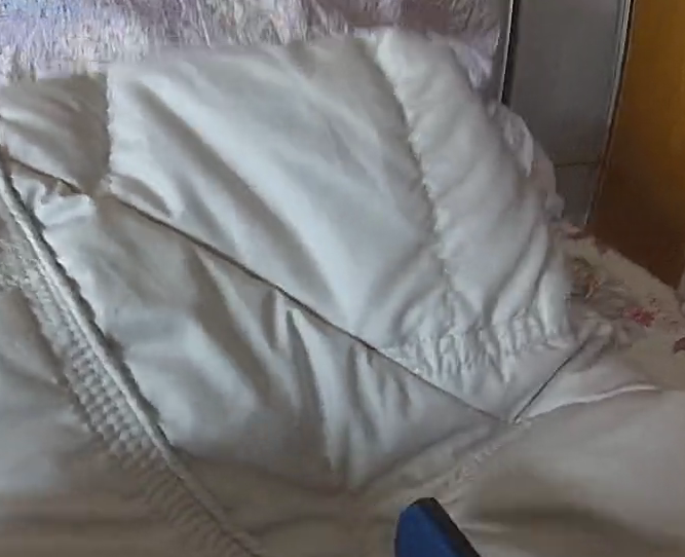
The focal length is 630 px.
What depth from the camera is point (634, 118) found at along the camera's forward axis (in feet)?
4.80

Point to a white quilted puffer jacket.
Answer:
(154, 407)

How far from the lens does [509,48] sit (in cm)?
122.1

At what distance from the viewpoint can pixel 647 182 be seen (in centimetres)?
147.6

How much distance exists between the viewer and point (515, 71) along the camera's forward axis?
1259 mm

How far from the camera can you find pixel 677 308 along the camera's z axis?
502 millimetres

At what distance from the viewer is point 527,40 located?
4.069 feet

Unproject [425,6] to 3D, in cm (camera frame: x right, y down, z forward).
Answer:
(8.5, -23.5, 51.9)

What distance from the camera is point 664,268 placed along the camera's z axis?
1.48 metres

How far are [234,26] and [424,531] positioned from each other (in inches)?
14.20

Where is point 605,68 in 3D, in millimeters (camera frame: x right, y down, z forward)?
(695, -523, 1446)

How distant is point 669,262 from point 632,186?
209 mm

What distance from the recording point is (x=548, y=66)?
4.315 feet
